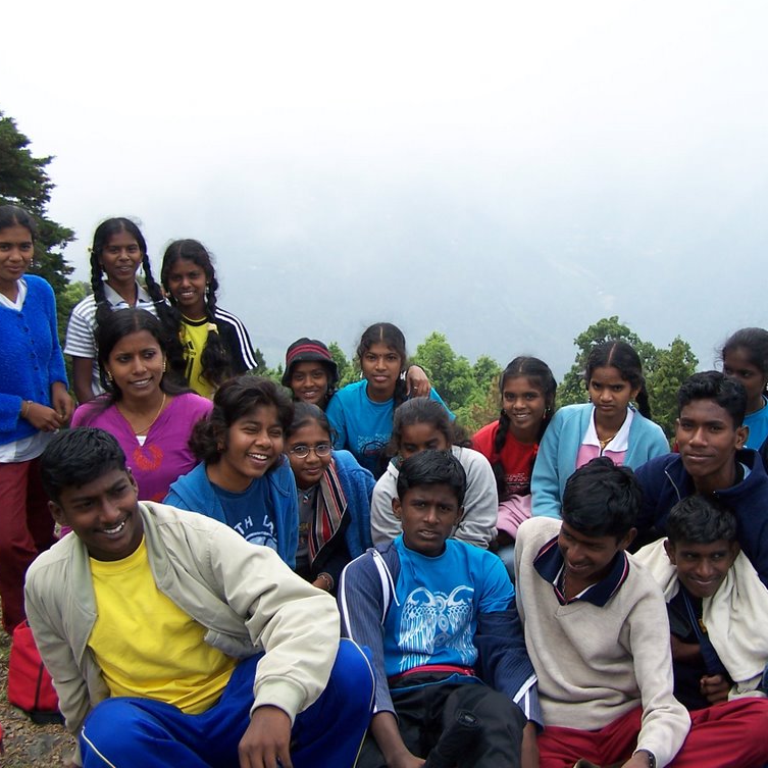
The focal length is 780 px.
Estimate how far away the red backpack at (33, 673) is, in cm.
301.6
